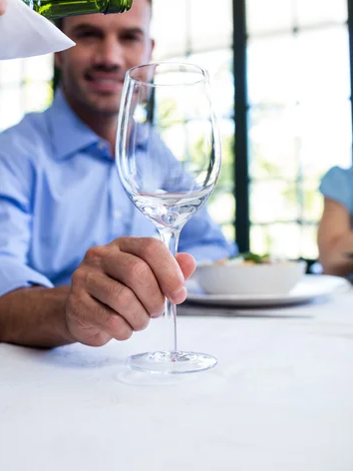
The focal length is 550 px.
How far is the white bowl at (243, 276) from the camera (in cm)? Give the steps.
Edge pixels: (194, 276), (303, 276)
Physical size ≈ 14.6 cm
Size in the image = 303 − 194 = 109 px
Depth = focal length × physical size / size in the image = 550 × 14.6 / 109 = 73.7 cm
